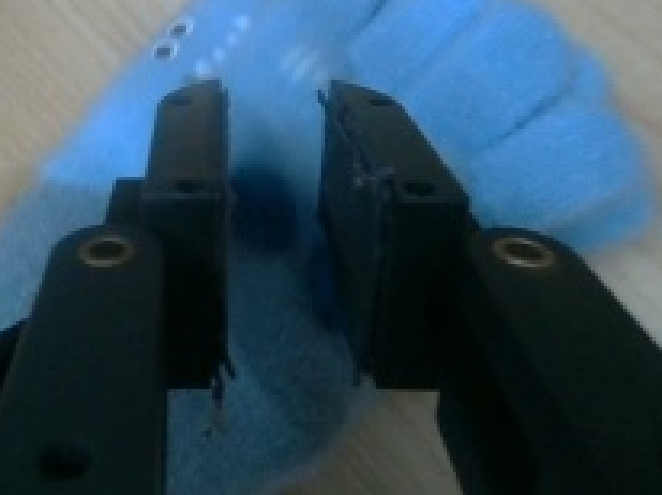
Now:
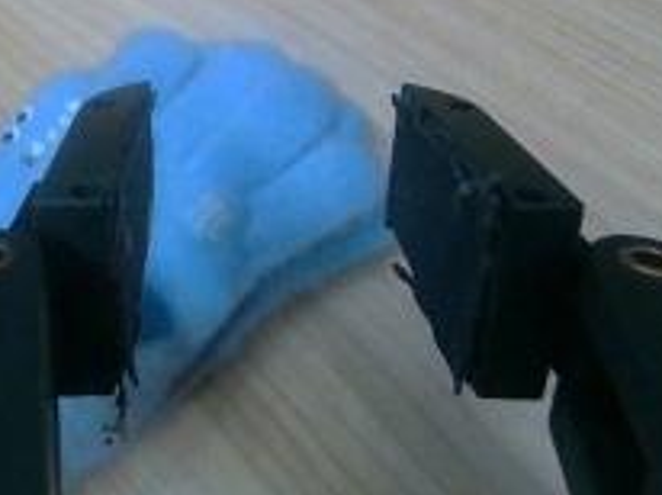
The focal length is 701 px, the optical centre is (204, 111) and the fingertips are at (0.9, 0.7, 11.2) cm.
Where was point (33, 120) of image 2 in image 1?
[193, 35]
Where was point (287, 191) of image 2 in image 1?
[521, 157]
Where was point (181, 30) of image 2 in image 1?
out of view
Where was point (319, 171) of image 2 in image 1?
[562, 137]
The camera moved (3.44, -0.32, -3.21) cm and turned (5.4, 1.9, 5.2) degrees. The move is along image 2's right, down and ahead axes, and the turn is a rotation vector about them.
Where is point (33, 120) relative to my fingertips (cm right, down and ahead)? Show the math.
Match in image 1: (193, 35)
Lens distortion: small
With the camera's turn undone = (193, 35) rotated by (-5.4, -1.9, -5.2) degrees = (166, 104)
Shift in x = 166 - 33 = 133 px
Pixels from centre = 166 - 204 = -38 px
Depth = (focal length * move right - pixels from centre * move ahead) / shift = (701 * 3.44 - (-38) * (-3.21)) / 133 = (2411.44 - 121.98) / 133 = 2289.46 / 133 = 17.2 cm
Right of the camera = (x - centre x) * depth / focal length = (33 - 204) * 17.2 / 701 = -4.2 cm
Down from the camera = (y - centre y) * depth / focal length = (120 - 111) * 17.2 / 701 = 0.2 cm
From the fingertips = (right, down, depth) - fingertips = (-4.2, 0.2, 17.2) - (0.9, 0.7, 11.2) = (-5.1, -0.5, 6.0) cm
Between the fingers? no
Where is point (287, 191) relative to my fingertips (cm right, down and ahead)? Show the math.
Match in image 1: (521, 157)
Lens distortion: small
With the camera's turn undone = (521, 157) rotated by (-5.4, -1.9, -5.2) degrees = (502, 195)
Shift in x = 502 - 287 = 215 px
Pixels from centre = 502 - 204 = 298 px
Depth = (focal length * move right - pixels from centre * move ahead) / shift = (701 * 3.44 - 298 * (-3.21)) / 215 = (2411.44 - (-956.58)) / 215 = 3368.02 / 215 = 15.7 cm
Right of the camera = (x - centre x) * depth / focal length = (287 - 204) * 15.7 / 701 = 1.9 cm
Down from the camera = (y - centre y) * depth / focal length = (191 - 111) * 15.7 / 701 = 1.8 cm
From the fingertips = (right, down, depth) - fingertips = (1.9, 1.8, 15.7) - (0.9, 0.7, 11.2) = (1.0, 1.1, 4.5) cm
Between the fingers? no
